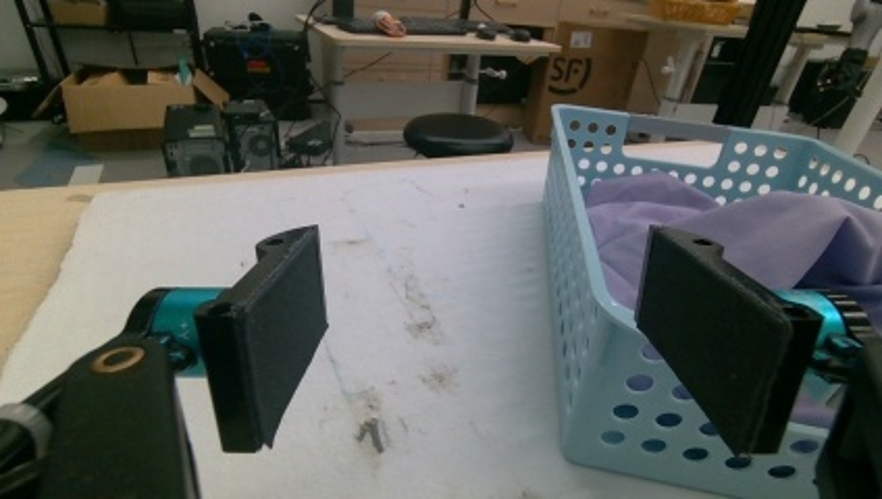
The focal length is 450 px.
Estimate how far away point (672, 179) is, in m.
0.352
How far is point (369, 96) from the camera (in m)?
1.850
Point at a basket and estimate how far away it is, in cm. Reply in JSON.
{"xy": [637, 431], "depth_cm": 16.4}
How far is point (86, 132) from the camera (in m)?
1.994
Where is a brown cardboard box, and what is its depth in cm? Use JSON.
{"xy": [583, 77], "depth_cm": 253.9}
